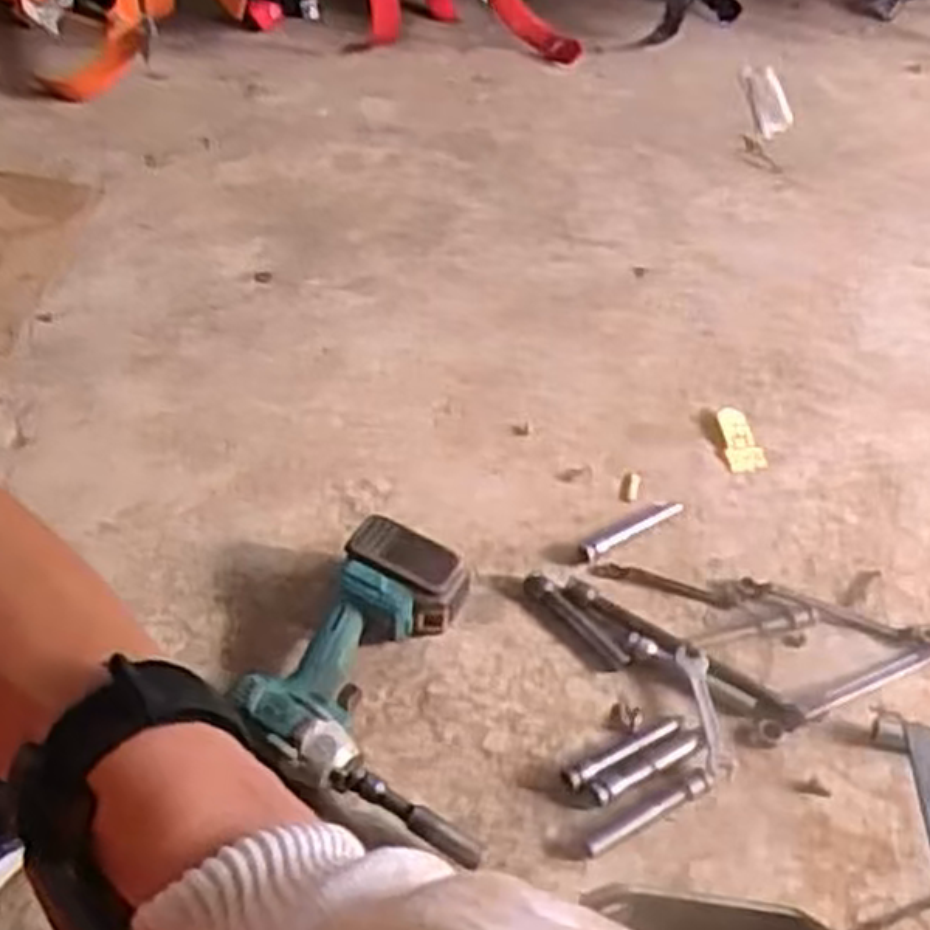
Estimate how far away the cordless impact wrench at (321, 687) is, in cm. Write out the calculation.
Opposite edges: (369, 517), (475, 867)
Real size across the view ≈ 33.3 cm
Size in the image = √((475 - 369)² + (867 - 517)²) = 366 px
Focal length ≈ 1190 px
Depth = focal length × real size / size in the image = 1190 × 33.3 / 366 = 108.3 cm
